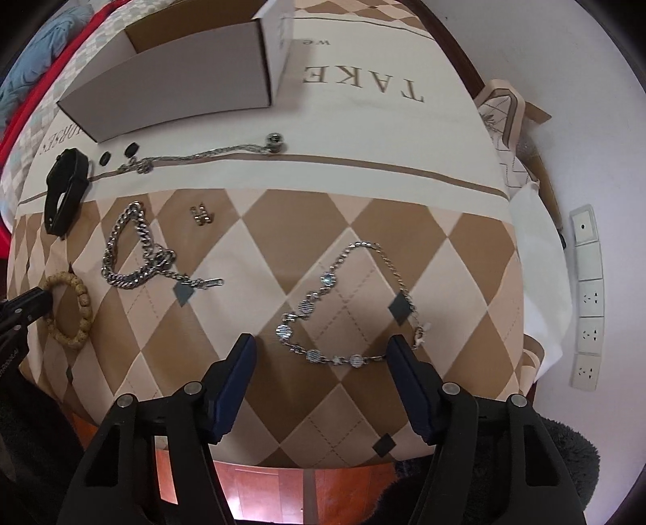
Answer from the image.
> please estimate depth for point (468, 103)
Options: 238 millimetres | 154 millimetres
154 millimetres
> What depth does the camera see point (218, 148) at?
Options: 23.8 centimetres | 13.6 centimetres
13.6 centimetres
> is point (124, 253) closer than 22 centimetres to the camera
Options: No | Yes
Yes
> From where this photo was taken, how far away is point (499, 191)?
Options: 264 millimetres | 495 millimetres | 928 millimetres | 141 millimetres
141 millimetres
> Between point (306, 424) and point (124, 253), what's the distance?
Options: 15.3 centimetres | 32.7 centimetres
15.3 centimetres
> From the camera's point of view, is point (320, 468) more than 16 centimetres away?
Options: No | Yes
No
